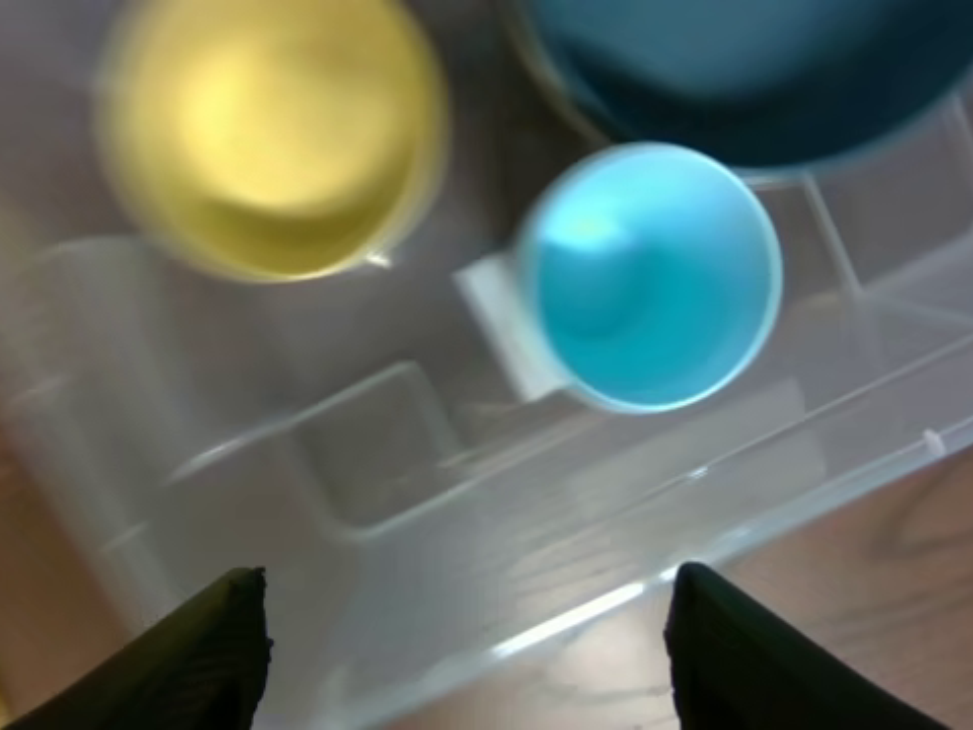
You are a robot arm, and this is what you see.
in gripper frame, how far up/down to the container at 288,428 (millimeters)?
100 millimeters down
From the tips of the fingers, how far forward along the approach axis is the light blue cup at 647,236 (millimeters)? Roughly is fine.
Around 188 millimeters
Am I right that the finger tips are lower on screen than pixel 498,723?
No
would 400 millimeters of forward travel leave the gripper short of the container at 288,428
No
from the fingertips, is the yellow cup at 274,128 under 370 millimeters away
Yes
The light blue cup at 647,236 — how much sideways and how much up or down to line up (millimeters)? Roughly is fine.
78 millimeters to the right and 3 millimeters up
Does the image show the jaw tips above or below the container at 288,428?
Below
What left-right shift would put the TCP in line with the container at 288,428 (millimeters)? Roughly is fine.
81 millimeters to the left
